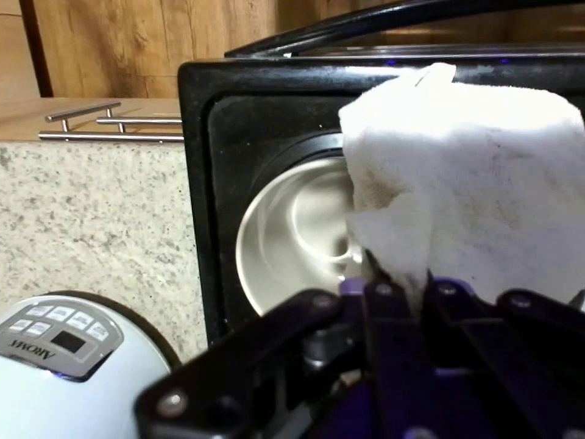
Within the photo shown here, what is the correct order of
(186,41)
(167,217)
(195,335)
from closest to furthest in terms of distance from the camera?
(167,217) < (195,335) < (186,41)

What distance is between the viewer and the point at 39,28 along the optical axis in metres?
1.368

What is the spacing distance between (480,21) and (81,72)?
1154mm

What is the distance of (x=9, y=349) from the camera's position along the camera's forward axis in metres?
0.428

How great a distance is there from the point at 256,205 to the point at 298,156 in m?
0.085

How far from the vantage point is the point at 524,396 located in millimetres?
77

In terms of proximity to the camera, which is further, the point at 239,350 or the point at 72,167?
the point at 72,167

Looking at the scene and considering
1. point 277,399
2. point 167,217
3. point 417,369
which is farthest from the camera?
point 167,217

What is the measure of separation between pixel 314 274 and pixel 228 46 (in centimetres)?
103.2

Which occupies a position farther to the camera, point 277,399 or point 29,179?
point 29,179

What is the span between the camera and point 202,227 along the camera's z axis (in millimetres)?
423

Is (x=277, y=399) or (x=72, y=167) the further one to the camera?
(x=72, y=167)

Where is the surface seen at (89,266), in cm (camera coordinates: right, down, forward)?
(-23.9, 5.5, 53.7)

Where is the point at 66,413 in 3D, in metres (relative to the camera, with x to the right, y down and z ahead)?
(-0.199, 0.171, 0.402)

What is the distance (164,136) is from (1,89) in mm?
1010

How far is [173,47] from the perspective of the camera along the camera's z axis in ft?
4.241

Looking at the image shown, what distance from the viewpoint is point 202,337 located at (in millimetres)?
538

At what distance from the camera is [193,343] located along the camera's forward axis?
1.788ft

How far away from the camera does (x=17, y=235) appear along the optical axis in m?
0.543

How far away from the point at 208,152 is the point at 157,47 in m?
1.051

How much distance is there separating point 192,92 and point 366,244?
0.272 meters

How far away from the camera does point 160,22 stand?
127.3 centimetres

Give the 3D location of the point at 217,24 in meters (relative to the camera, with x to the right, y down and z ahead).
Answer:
(-0.205, -0.536, 1.240)
